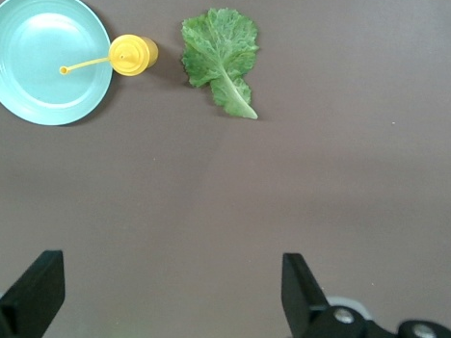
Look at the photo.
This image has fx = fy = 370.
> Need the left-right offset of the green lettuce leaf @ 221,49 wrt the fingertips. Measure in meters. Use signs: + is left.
-0.044
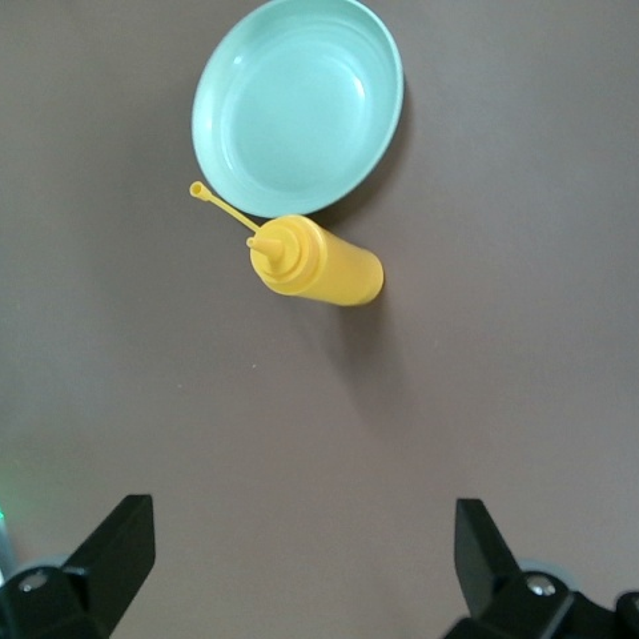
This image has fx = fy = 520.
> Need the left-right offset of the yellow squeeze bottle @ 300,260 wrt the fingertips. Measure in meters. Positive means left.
0.012
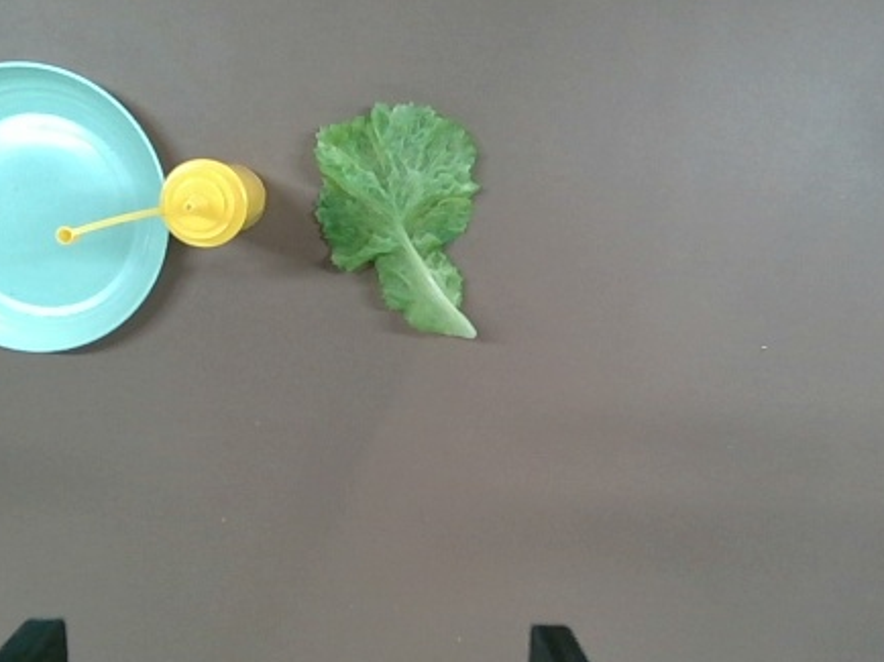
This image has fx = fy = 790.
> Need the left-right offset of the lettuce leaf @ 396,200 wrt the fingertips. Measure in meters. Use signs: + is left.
-0.041
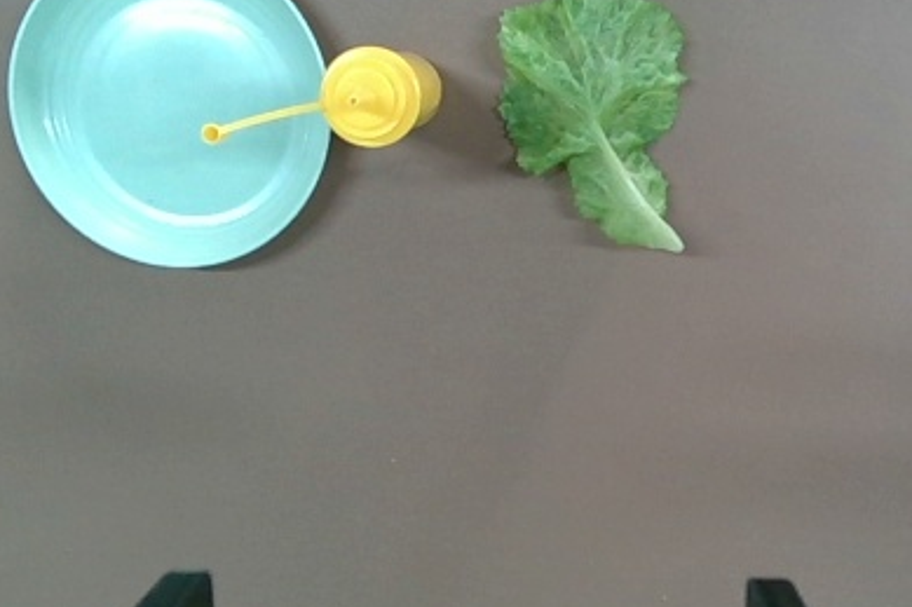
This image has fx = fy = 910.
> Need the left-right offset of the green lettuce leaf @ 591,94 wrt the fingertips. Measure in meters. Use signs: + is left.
-0.041
